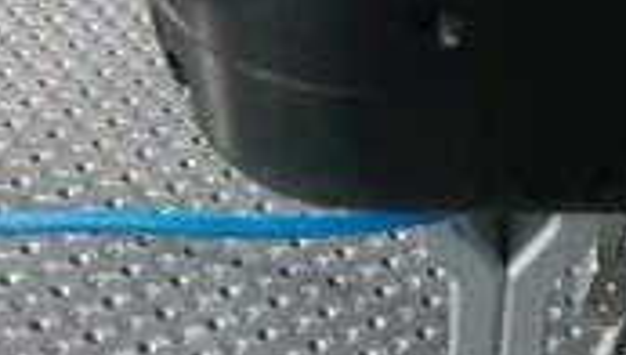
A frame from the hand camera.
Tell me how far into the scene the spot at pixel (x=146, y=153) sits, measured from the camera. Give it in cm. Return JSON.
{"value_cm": 51.3}
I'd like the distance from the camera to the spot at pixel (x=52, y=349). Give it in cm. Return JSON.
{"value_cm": 40.7}
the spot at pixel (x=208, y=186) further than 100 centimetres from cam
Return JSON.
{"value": false}
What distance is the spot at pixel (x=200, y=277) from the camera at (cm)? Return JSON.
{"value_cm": 44.6}
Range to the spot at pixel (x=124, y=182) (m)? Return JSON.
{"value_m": 0.493}
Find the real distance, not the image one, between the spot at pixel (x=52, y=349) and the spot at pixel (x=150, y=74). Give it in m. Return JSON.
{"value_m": 0.200}
